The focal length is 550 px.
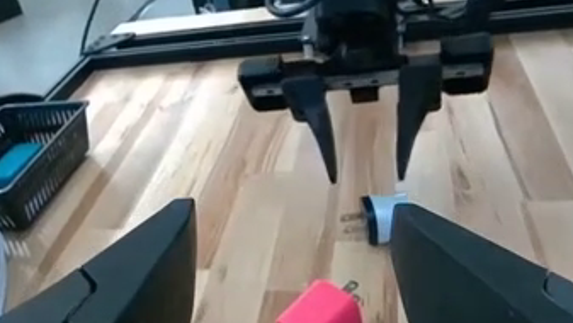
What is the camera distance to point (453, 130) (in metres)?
0.525

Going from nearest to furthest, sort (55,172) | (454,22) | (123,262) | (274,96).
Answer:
(123,262) → (274,96) → (55,172) → (454,22)

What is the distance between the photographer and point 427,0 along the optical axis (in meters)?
0.720

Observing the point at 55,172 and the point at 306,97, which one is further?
the point at 55,172

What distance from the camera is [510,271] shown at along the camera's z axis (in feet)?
0.257

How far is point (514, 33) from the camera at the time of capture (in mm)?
676

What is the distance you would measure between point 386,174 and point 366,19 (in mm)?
156

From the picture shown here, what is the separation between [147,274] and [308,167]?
17.24 inches

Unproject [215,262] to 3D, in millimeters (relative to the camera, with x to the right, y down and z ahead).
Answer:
(-56, 78, 425)

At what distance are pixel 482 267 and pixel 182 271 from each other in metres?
0.045

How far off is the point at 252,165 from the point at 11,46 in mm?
3544

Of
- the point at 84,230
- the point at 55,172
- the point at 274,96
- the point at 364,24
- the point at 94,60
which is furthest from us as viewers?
the point at 94,60

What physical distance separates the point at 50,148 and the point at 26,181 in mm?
45

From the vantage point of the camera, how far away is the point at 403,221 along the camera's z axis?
103mm

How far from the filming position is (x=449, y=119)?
54.0cm

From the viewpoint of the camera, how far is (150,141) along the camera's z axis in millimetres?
594

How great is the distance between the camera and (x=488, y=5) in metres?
0.663

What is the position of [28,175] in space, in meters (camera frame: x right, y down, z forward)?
(-0.233, 0.013, 0.480)

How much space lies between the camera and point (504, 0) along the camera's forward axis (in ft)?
2.160

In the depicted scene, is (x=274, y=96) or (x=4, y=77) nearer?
(x=274, y=96)

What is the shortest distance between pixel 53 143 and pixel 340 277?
30.7cm

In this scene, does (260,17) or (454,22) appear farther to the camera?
(260,17)

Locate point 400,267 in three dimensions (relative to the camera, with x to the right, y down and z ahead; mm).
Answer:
(21, 20, 104)
